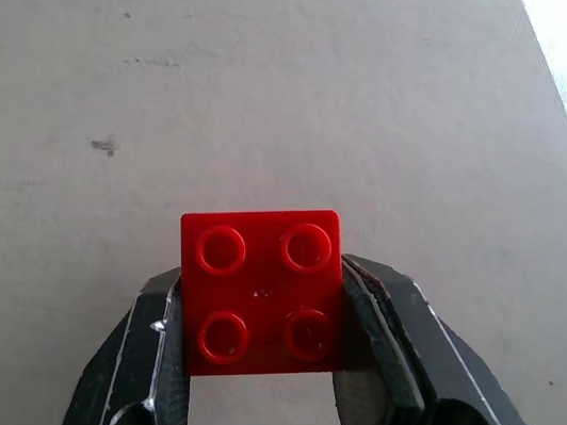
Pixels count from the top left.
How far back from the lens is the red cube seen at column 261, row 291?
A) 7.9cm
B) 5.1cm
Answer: A) 7.9cm
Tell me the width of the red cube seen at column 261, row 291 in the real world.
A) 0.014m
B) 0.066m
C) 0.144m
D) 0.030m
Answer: D) 0.030m
